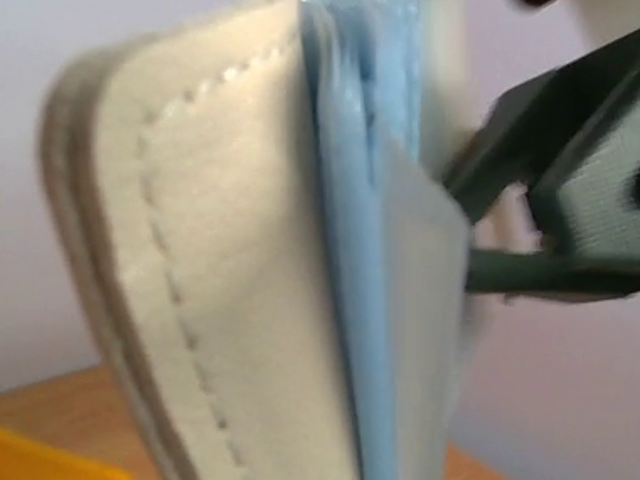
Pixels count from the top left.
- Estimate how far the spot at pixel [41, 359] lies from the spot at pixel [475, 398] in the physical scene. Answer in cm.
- Approximately 49.6 centimetres.
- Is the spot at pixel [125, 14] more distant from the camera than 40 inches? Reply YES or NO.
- NO.
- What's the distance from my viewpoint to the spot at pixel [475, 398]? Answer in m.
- Approximately 0.797 metres.
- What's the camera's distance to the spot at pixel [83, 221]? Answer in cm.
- Approximately 4.9 centimetres.
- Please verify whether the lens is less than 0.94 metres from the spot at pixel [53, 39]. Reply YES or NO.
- YES.
